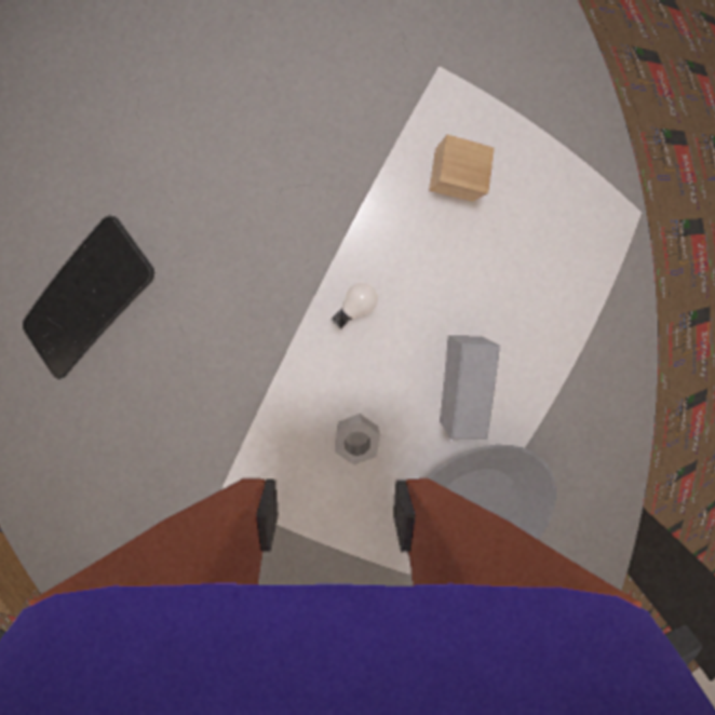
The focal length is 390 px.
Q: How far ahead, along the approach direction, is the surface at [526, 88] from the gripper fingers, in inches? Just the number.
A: 8.3
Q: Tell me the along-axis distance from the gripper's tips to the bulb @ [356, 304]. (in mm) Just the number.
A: 184
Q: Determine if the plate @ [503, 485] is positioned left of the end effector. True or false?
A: False.
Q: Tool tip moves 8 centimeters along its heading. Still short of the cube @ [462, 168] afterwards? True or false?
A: True.
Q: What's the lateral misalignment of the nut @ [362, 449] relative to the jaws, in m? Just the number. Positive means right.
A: 0.020
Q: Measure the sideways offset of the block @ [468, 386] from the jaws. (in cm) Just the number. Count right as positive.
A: 9.0
